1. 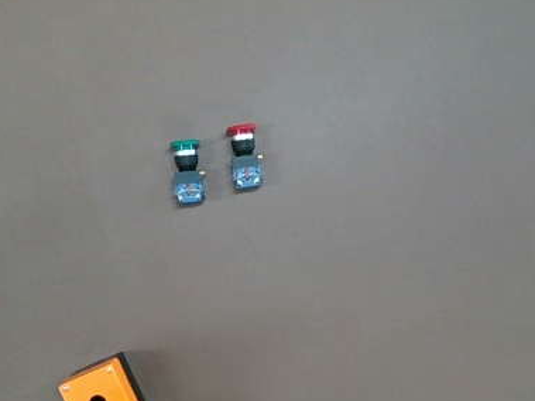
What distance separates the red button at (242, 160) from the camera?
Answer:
68.7 centimetres from the camera.
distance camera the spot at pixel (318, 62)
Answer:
Somewhere near 71.4 centimetres.
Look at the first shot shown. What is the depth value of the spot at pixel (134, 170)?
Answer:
Depth: 70.4 centimetres.
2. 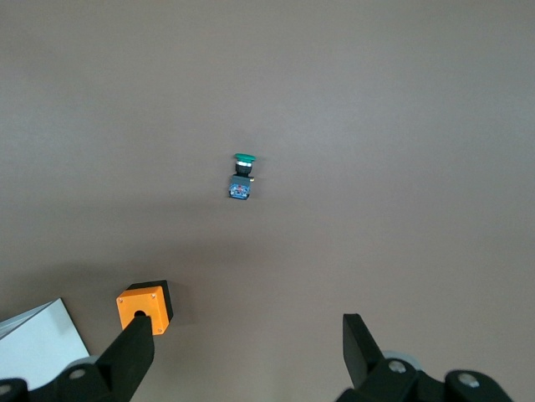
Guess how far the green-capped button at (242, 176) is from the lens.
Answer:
The green-capped button at (242, 176) sits about 58.1 centimetres away.
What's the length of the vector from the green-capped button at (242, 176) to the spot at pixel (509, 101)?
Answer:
Estimated: 49.9 centimetres.
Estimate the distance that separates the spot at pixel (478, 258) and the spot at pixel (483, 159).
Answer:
It comes to 19.1 centimetres.
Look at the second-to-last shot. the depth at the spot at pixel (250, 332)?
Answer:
It's about 70.8 centimetres away.
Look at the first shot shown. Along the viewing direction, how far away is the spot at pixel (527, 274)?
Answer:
The camera is 72.3 centimetres from the spot at pixel (527, 274).
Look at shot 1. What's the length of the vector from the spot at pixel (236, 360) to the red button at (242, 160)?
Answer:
Looks like 26.2 centimetres.
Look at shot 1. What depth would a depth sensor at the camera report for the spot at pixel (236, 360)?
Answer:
Around 70.6 centimetres.
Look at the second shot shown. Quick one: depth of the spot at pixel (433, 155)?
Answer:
Approximately 59.2 centimetres.
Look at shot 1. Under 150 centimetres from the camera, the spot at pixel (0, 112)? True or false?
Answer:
True.
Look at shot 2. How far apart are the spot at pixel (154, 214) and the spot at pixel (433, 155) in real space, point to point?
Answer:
Somewhere around 52.8 centimetres.
